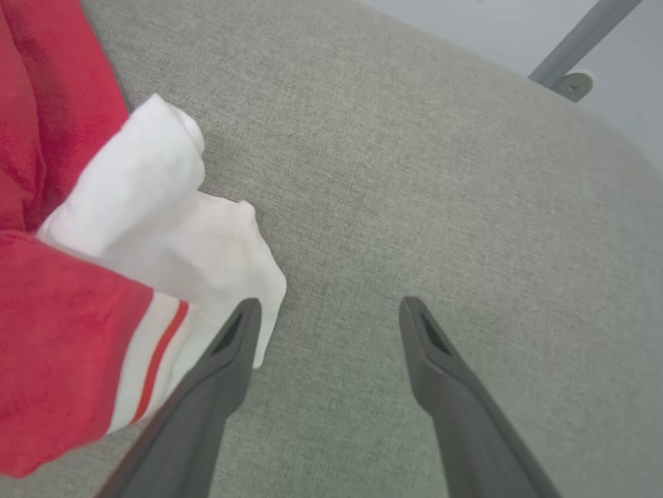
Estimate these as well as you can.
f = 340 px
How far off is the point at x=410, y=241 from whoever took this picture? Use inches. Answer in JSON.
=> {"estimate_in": 7.6}
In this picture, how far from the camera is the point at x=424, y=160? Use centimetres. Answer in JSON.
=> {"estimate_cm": 21.2}
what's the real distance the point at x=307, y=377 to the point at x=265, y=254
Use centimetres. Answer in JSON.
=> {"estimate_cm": 6.2}
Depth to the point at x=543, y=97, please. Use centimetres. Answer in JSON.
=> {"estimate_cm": 26.3}
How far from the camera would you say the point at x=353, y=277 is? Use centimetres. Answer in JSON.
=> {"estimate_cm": 17.9}
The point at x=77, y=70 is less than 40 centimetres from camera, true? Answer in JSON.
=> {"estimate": true}
